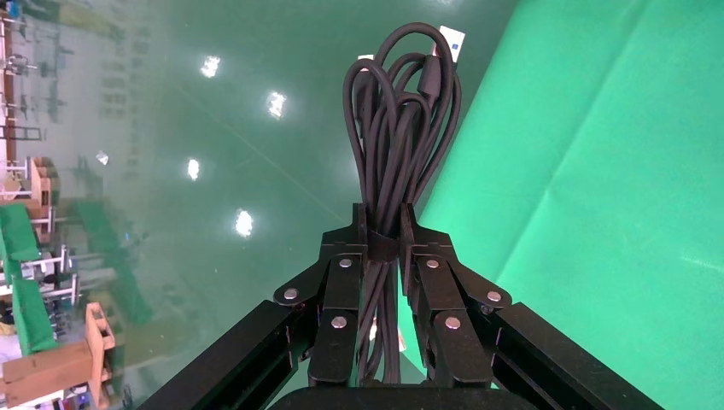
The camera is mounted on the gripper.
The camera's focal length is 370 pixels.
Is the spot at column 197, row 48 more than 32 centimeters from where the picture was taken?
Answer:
Yes
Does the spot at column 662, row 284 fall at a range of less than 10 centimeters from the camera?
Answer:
No
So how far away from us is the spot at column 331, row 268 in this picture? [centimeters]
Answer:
12.0 centimeters
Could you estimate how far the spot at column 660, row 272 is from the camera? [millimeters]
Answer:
326 millimeters
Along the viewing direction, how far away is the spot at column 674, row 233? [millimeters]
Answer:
317 millimeters
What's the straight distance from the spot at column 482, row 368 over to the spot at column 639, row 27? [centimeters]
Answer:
37.3 centimeters
